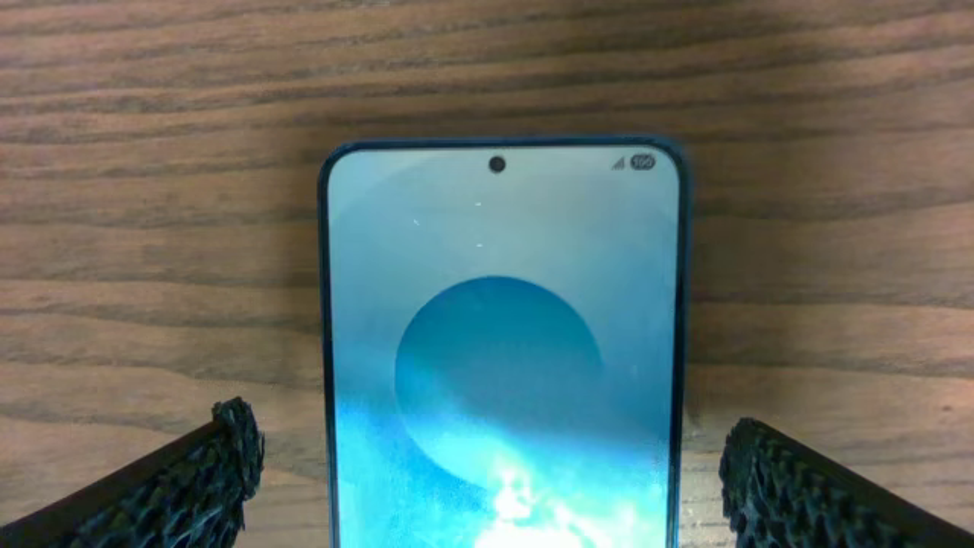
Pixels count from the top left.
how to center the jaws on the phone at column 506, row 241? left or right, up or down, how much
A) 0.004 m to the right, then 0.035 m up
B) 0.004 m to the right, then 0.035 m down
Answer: A) 0.004 m to the right, then 0.035 m up
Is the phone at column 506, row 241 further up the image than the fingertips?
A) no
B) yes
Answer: B) yes
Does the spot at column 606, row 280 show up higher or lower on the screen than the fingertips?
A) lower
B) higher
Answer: B) higher
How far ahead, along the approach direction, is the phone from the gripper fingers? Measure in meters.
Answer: 0.020 m.
